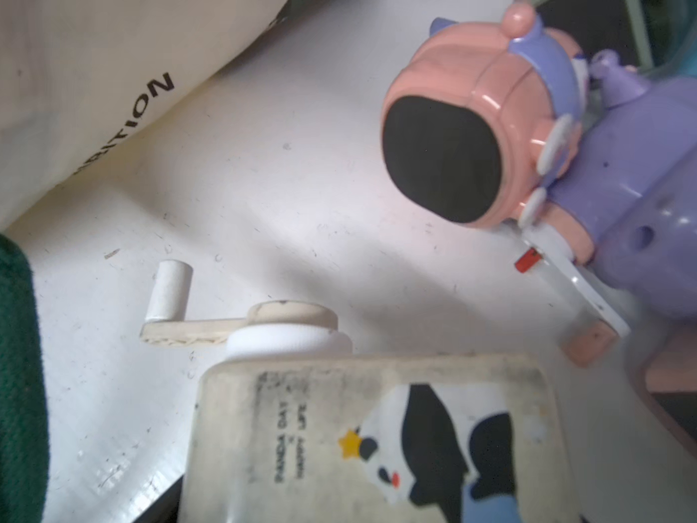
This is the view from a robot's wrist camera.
**Question:** If a sideways scanning beam hits the pink-and-lilac astronaut-shaped sharpener seen at (636, 198) after the cream panda-printed sharpener seen at (377, 468), is it travelling toward the right or left?
**Answer:** right

**Question:** To centre the pink-and-lilac astronaut-shaped sharpener seen at (636, 198) in the photo, should the camera be panned right or left?
**Answer:** right

**Question:** Which of the cream panda-printed sharpener seen at (377, 468) or the pink-and-lilac astronaut-shaped sharpener seen at (636, 198) could a straight wire from the camera reach only using the longer length?
**Answer:** the pink-and-lilac astronaut-shaped sharpener

